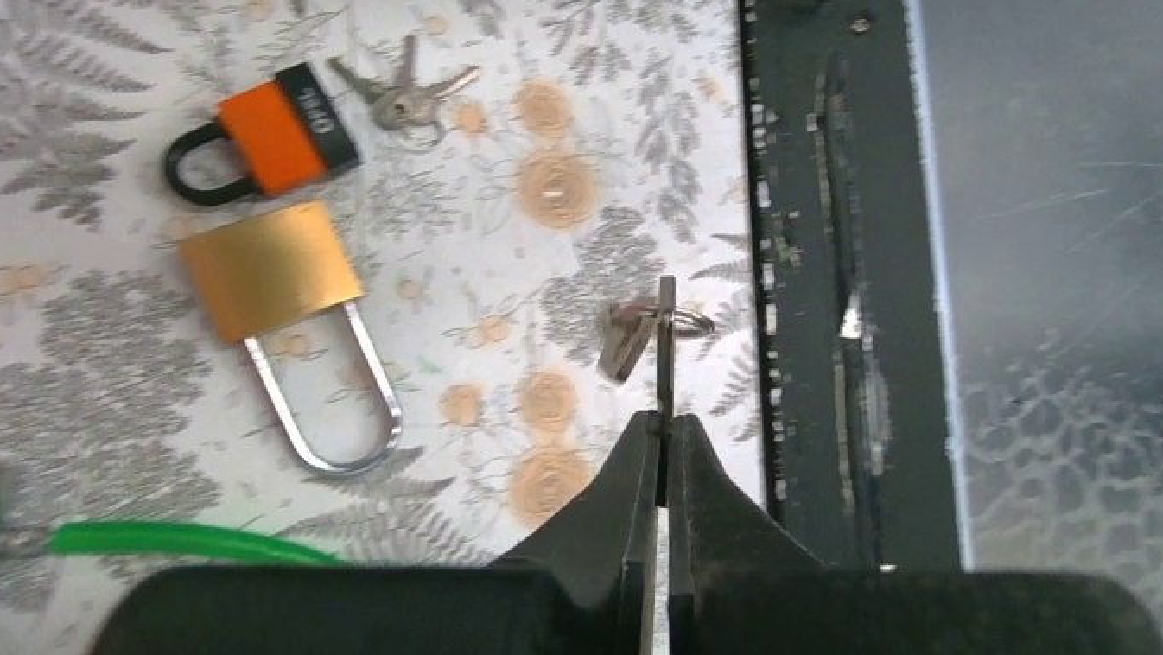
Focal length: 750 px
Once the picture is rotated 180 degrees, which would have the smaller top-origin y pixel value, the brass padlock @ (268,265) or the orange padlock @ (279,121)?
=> the brass padlock
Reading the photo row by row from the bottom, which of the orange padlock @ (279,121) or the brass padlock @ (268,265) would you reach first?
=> the brass padlock
